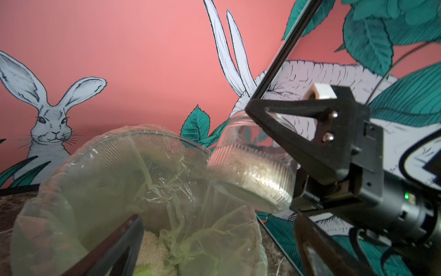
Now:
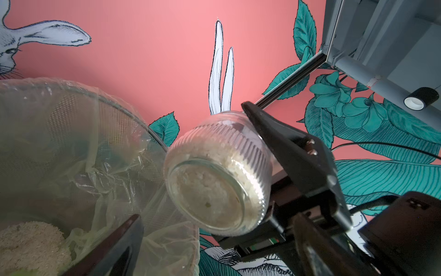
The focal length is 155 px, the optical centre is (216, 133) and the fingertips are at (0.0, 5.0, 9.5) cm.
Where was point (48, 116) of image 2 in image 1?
[104, 165]
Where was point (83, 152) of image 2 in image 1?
[140, 177]
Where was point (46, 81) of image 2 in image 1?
[89, 145]
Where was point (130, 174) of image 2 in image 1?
[181, 179]
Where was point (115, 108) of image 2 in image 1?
[146, 134]
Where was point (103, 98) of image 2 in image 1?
[134, 132]
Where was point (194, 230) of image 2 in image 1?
[250, 212]
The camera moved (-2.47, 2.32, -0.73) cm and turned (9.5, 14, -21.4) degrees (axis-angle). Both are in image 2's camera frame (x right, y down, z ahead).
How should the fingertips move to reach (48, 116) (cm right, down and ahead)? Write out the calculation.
Same point in image 1: (104, 165)
Lens distortion: small, but non-square pixels can throw off triangulation
Estimated depth ≈ 17.9 cm
Right of the camera ≈ -19.6 cm
Down from the camera ≈ -1.8 cm
Offset = (right, down, depth) - fingertips = (-19.6, -1.8, 17.9) - (0.0, 5.0, 9.5) = (-19.6, -6.8, 8.4) cm
Would the fingertips close on that exact spot? no
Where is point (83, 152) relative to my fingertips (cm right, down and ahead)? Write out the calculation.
Same point in image 1: (140, 177)
Lens distortion: small, but non-square pixels can throw off triangulation
Estimated depth ≈ 24.7 cm
Right of the camera ≈ -21.3 cm
Down from the camera ≈ 2.8 cm
Offset = (right, down, depth) - fingertips = (-21.3, 2.8, 24.7) - (0.0, 5.0, 9.5) = (-21.3, -2.2, 15.2) cm
Would the fingertips close on that exact spot? no
